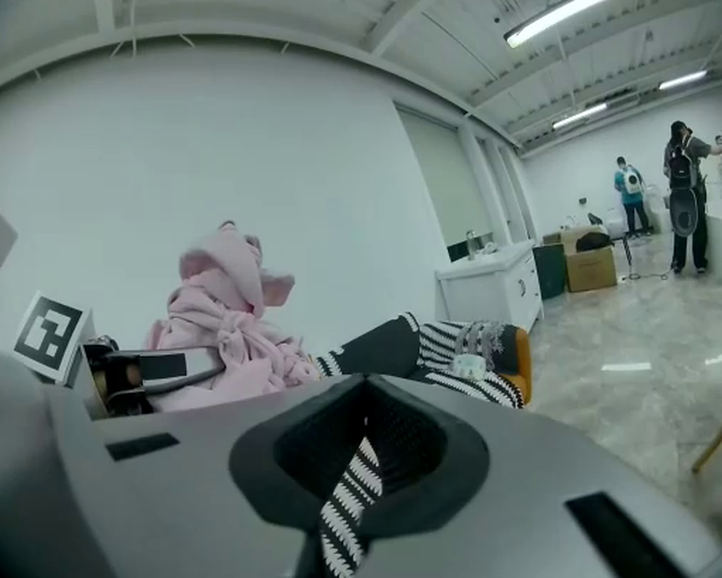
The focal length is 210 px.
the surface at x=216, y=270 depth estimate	189 mm
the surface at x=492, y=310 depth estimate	1126 mm
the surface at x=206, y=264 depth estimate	191 mm
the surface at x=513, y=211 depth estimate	2413 mm
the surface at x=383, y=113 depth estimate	1253 mm
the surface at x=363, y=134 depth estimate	1145 mm
